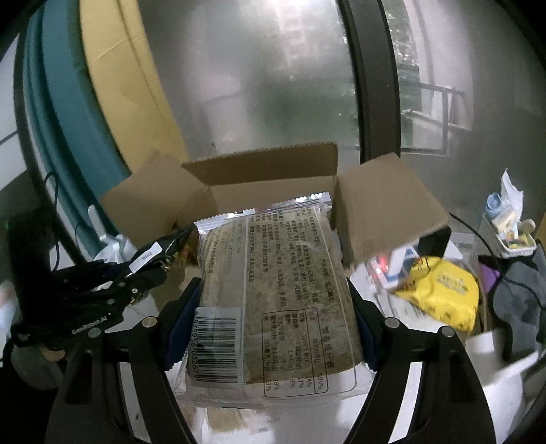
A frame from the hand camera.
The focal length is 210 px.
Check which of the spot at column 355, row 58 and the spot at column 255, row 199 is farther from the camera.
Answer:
The spot at column 255, row 199
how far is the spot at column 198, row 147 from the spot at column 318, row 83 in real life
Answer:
Approx. 11.9 inches
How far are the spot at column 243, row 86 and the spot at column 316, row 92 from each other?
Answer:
Approx. 5.8 inches
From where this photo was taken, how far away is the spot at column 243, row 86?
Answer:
Approx. 14.2 inches
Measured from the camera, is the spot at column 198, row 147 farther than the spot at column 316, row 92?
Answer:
Yes
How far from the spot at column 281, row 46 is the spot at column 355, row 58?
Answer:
Approx. 5.5 inches
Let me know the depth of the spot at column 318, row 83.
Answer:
Approx. 13.1 inches
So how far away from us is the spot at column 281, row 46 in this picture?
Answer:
Approx. 11.7 inches
